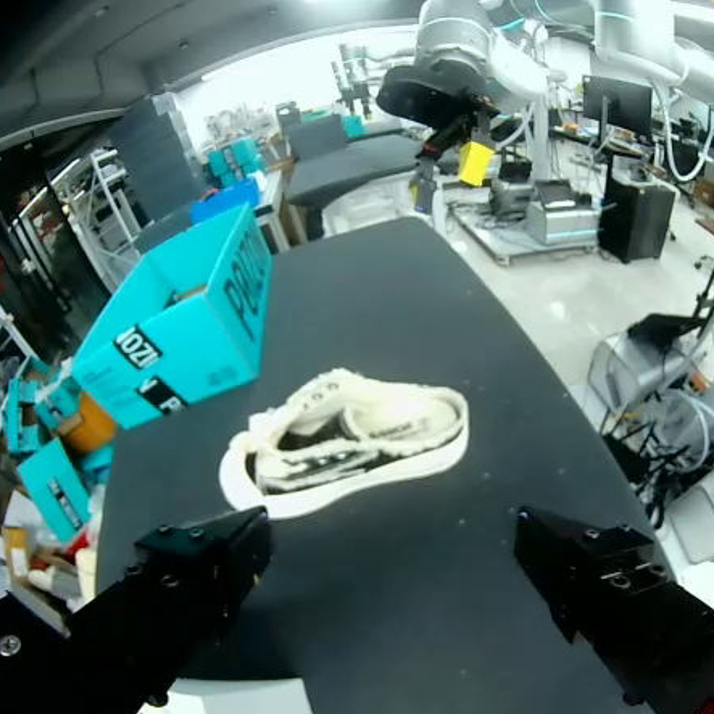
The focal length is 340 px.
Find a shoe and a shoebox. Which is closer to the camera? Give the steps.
Shoe: at (352, 432), depth ≈ 30.5 cm
Shoebox: at (176, 337), depth ≈ 36.9 cm
Compare the depths: 30.5 < 36.9
Closer: shoe
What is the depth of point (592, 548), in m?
0.065
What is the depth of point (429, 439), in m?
0.307
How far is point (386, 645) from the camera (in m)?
0.234
